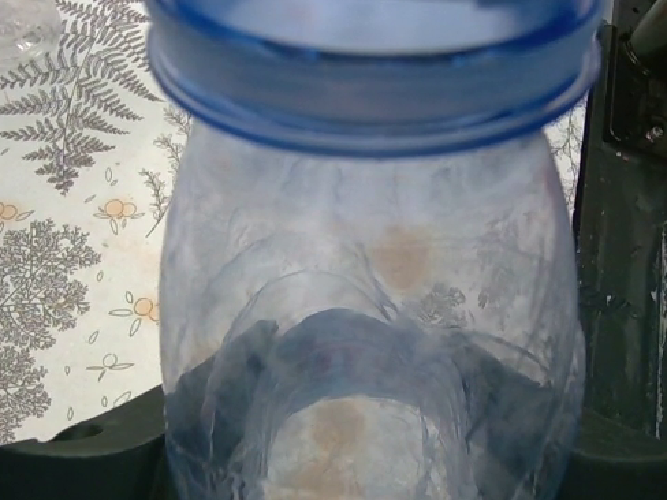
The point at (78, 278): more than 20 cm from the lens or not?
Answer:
Yes
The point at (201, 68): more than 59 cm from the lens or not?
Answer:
No
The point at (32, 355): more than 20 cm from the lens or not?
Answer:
Yes
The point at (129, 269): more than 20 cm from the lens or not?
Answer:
Yes
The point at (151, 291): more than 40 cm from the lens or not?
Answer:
No
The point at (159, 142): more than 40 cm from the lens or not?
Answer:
No
